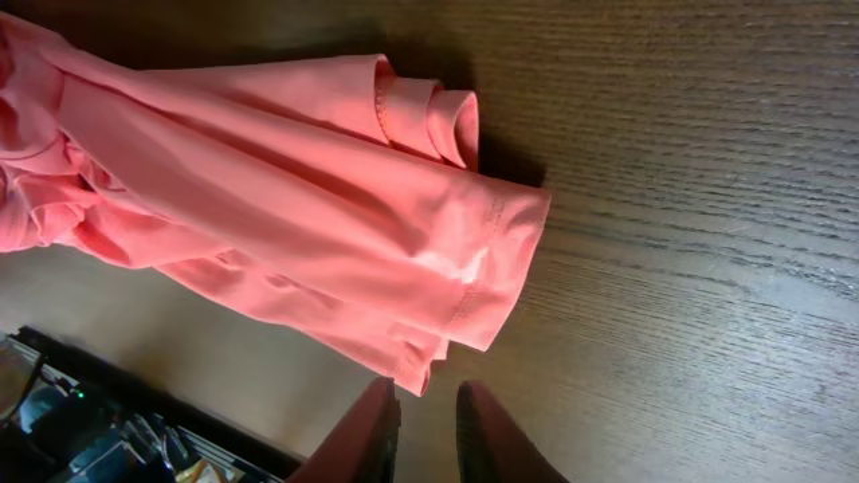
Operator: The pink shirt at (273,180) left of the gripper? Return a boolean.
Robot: True
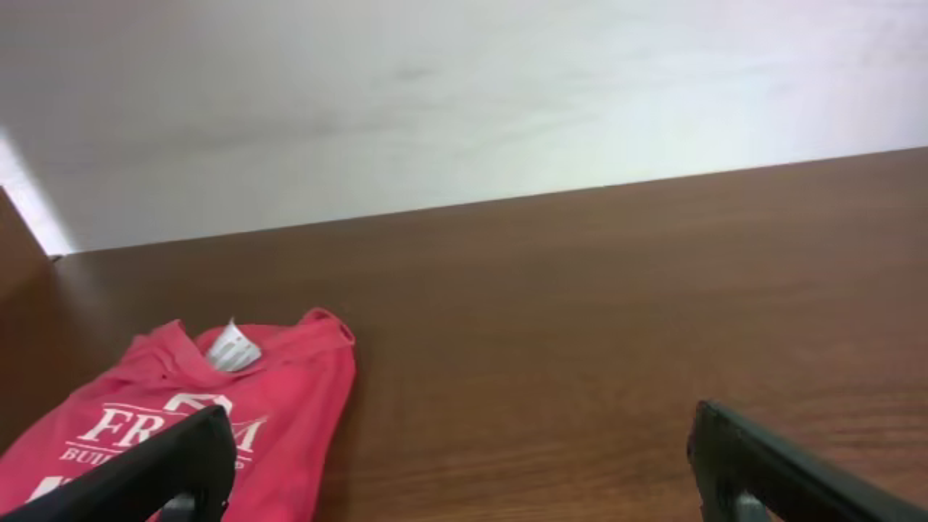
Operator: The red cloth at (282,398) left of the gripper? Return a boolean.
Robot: True
